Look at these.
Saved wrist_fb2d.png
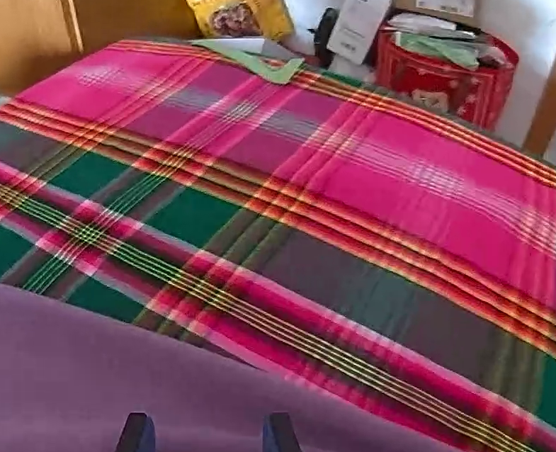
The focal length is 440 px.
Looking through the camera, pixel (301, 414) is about 132 millimeters away.
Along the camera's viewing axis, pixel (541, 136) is 1014 millimeters out.
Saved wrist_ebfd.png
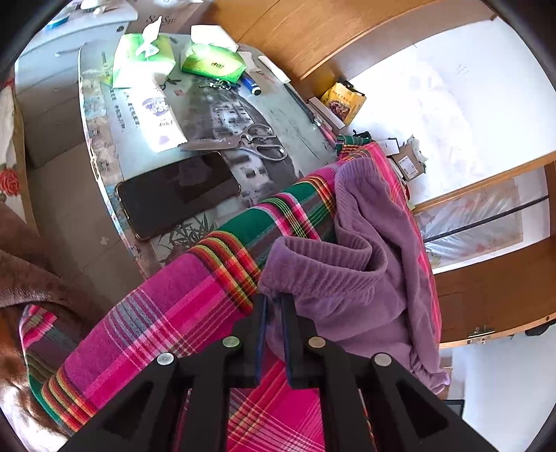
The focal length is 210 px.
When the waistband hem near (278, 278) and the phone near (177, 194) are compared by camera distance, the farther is the phone.
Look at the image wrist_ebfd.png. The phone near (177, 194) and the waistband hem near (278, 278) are 185 millimeters apart.
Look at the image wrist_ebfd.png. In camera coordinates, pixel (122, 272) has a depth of 627 millimeters.
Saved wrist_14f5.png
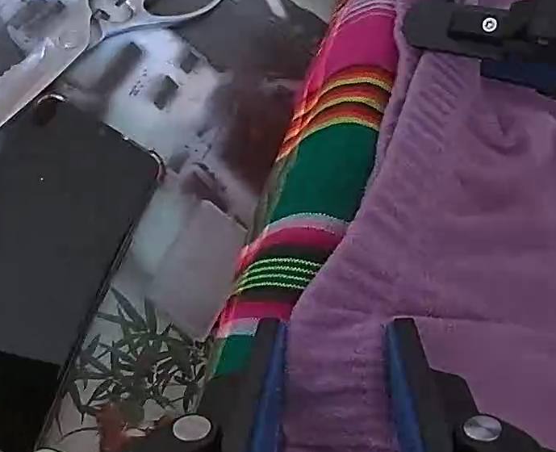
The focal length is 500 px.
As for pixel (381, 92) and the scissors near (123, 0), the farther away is the scissors near (123, 0).
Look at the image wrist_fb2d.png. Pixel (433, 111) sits 315 millimeters from the camera.
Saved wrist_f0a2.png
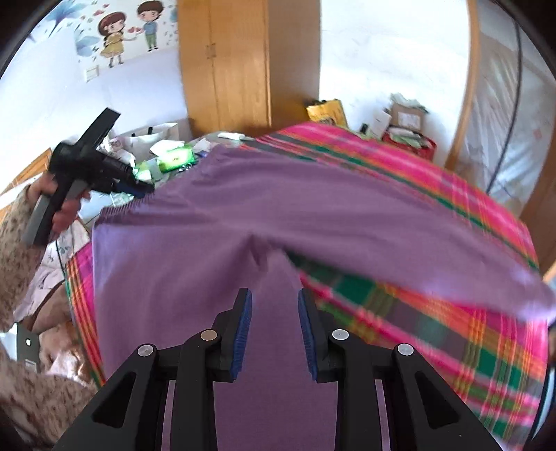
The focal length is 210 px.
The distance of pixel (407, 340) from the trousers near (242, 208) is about 248 millimeters.
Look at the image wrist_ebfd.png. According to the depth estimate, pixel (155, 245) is 213 millimeters from the camera.
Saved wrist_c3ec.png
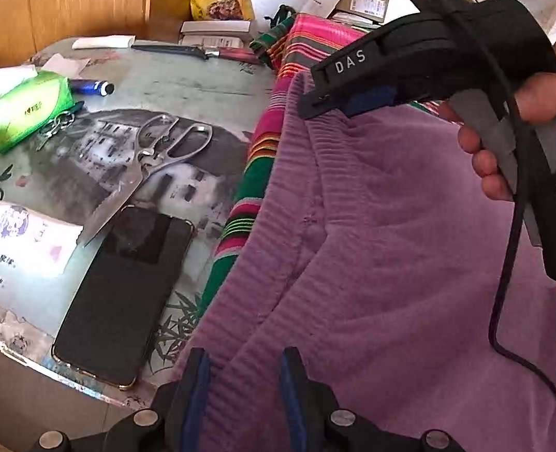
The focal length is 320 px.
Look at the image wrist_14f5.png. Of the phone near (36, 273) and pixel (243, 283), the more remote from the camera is the phone near (36, 273).
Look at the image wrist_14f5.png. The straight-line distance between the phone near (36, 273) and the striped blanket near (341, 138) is 145 millimeters.
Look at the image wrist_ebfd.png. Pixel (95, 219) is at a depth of 588 millimeters.
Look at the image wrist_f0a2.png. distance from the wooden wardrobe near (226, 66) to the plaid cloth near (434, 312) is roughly 1354 millimeters
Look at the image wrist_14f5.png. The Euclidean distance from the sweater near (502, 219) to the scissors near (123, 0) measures 245 millimeters.
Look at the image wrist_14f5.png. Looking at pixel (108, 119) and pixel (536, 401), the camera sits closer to pixel (536, 401).
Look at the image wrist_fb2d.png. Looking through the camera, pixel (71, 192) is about 223 millimeters away.
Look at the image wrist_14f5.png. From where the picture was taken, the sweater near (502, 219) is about 162 millimeters away.
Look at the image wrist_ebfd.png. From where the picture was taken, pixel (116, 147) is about 195 millimeters away.
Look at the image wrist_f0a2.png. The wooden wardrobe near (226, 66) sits 893 millimeters from the camera.
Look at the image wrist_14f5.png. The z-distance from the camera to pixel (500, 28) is 133 millimeters.
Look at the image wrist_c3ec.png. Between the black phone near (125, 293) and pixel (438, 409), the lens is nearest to pixel (438, 409).
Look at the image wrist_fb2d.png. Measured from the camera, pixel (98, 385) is 134 millimeters away.
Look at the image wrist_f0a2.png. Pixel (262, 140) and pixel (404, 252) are 408 millimeters apart.
